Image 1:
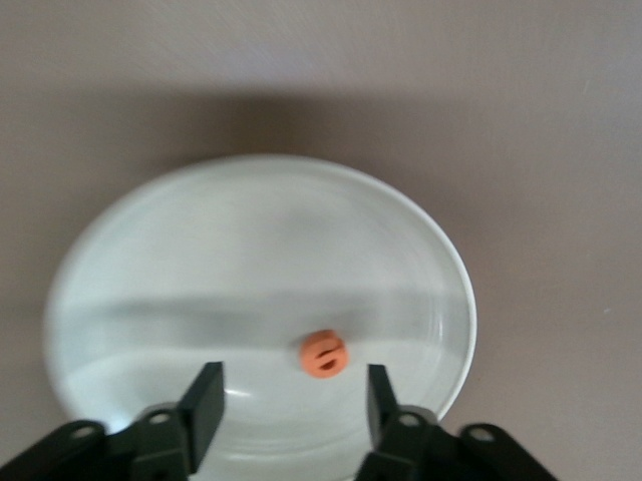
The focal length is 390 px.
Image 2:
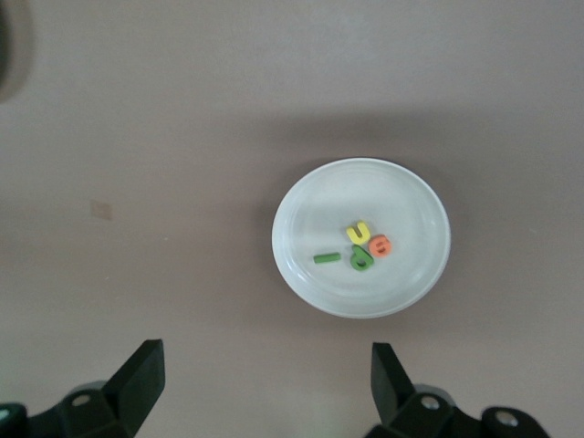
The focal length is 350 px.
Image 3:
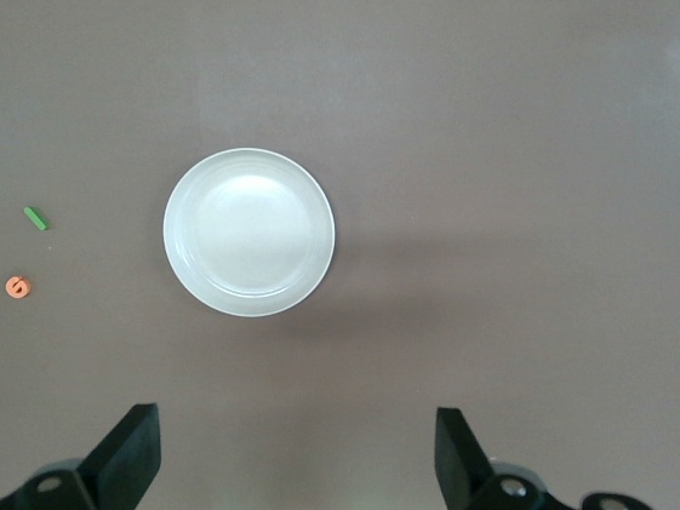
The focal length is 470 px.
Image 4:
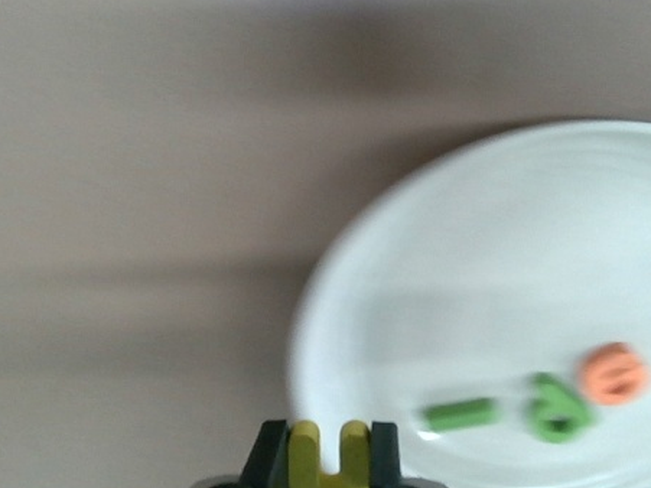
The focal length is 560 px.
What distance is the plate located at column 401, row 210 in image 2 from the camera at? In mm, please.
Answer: 401 mm
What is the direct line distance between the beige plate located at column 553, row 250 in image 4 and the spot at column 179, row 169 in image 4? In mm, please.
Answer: 140 mm
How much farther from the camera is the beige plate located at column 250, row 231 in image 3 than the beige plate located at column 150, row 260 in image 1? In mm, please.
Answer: 384 mm
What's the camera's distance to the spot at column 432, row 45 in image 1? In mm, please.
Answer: 161 mm
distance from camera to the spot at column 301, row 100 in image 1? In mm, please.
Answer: 165 mm
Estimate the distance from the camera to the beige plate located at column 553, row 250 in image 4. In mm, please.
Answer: 200 mm
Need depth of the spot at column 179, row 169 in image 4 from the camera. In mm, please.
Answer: 207 mm
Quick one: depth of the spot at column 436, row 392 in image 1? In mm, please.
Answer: 210 mm
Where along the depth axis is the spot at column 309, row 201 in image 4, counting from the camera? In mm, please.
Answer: 207 mm
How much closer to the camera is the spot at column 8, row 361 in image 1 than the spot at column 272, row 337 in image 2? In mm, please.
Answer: 299 mm
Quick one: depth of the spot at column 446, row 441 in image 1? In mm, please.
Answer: 111 mm
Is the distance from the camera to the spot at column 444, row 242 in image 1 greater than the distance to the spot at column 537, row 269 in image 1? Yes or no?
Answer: no
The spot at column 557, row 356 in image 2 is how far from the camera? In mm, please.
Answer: 441 mm
